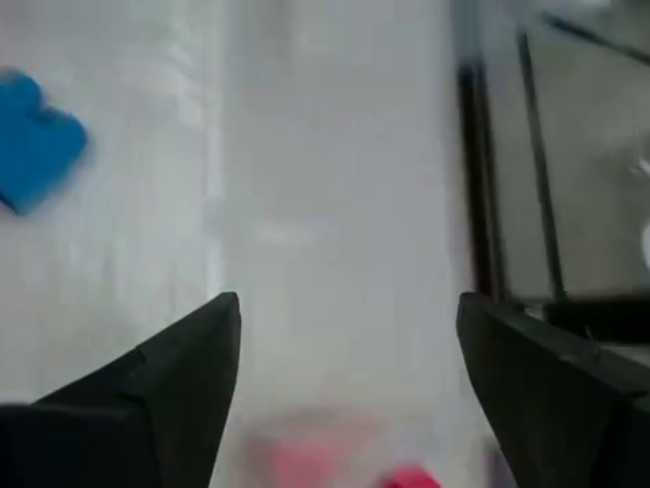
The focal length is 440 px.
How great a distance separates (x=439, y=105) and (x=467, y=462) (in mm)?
308

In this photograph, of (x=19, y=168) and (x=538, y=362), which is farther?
(x=19, y=168)

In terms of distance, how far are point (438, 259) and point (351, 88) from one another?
0.161 metres

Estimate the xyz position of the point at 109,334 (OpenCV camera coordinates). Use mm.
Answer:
(-128, 53, 255)

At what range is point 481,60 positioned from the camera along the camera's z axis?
1.453 feet

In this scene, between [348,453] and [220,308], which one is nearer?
[220,308]

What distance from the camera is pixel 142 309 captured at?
0.266 metres

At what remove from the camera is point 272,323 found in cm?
30.2

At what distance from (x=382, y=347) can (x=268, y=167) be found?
0.160 metres

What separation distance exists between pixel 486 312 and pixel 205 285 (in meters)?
0.223

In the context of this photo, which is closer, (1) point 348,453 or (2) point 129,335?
(2) point 129,335

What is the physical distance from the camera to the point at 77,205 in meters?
0.261

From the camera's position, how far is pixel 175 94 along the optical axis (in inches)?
11.90

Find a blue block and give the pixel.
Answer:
[3, 122]

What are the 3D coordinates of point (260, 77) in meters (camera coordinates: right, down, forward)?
(-0.049, -0.127, 0.335)

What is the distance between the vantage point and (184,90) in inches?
12.05

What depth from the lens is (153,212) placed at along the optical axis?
0.920ft

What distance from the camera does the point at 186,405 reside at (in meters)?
0.071
